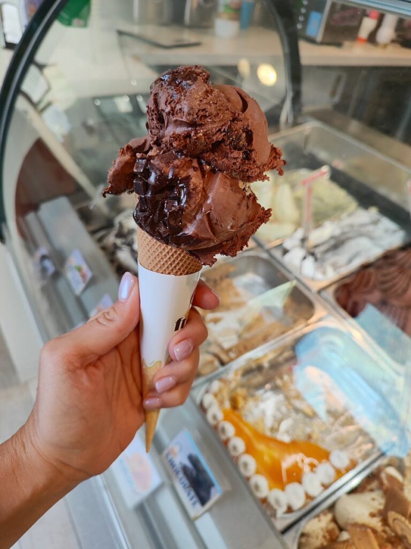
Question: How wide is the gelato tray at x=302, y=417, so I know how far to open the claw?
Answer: Around 15.1 centimetres

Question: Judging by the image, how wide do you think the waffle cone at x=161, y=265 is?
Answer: Around 3.5 centimetres

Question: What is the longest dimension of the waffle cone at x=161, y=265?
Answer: Around 12.2 centimetres

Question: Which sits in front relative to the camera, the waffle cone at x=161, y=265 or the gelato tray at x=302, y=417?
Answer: The waffle cone

